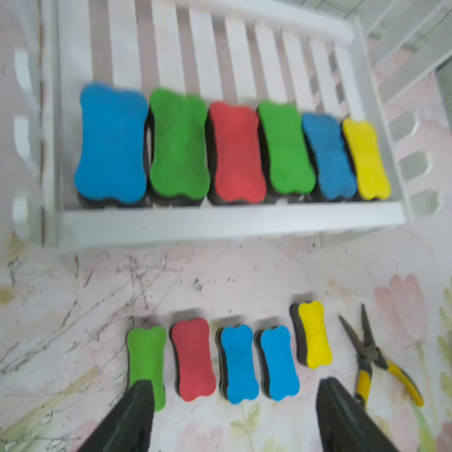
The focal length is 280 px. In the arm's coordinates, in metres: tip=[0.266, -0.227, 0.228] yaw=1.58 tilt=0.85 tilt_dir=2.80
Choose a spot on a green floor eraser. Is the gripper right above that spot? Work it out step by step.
Green floor eraser: at (147, 360)
Going straight down, the gripper lands at: (163, 357)
Gap right in the image: about -0.015 m
Gap up in the image: about -0.002 m
Image right, in the arm's axes = (cos(yaw), sin(yaw)) = (cos(1.58), sin(1.58)) = (-0.009, 1.000)
Image up, in the arm's axes = (-sin(yaw), cos(yaw)) = (-1.000, -0.009)
Move = gap right * image right + gap up * image up = -0.015 * (-0.009, 1.000) + (-0.002) * (-1.000, -0.009) = (0.002, -0.015) m
New position = tip + move = (0.266, -0.227) + (0.002, -0.015) = (0.268, -0.242) m
Length of the move = sqrt(0.002^2 + (-0.015)^2) = 0.015 m
Lined up (within 0.02 m)? 0.015 < 0.02, so yes
